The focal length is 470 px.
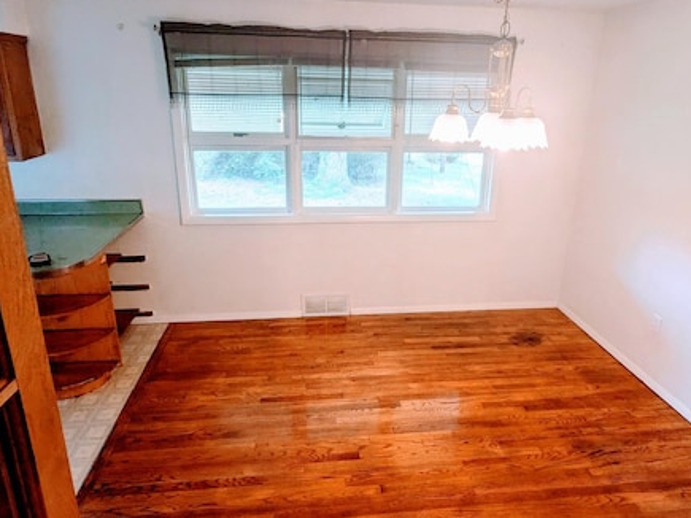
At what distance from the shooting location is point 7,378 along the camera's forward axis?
2.36 feet

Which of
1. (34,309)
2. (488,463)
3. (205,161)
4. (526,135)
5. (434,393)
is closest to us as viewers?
(34,309)

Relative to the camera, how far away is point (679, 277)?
104 inches

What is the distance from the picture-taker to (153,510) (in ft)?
6.90

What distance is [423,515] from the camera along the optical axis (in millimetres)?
2056

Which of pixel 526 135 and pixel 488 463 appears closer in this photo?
pixel 526 135

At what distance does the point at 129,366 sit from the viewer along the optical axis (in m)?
3.16

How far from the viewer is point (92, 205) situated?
11.0 ft

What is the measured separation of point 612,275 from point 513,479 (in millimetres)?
1767

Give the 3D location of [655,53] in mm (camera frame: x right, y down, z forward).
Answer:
(1893, -1257, 2734)

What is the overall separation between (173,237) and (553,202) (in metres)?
2.94

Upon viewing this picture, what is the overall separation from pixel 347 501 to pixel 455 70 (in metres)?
2.76

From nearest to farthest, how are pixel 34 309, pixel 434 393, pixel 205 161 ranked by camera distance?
pixel 34 309 → pixel 434 393 → pixel 205 161

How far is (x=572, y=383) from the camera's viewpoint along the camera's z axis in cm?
296

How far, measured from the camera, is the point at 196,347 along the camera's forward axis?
11.1 feet

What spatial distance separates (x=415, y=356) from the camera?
326 cm

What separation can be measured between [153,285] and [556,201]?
320cm

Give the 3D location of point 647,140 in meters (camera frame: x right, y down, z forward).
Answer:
(1.90, -0.75, 2.85)

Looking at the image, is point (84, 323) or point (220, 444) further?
point (84, 323)

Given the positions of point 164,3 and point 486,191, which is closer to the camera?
point 164,3

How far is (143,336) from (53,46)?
1.99m

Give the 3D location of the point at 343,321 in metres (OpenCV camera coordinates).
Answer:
(0.00, 0.49, 3.74)

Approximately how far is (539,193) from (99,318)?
10.6 ft
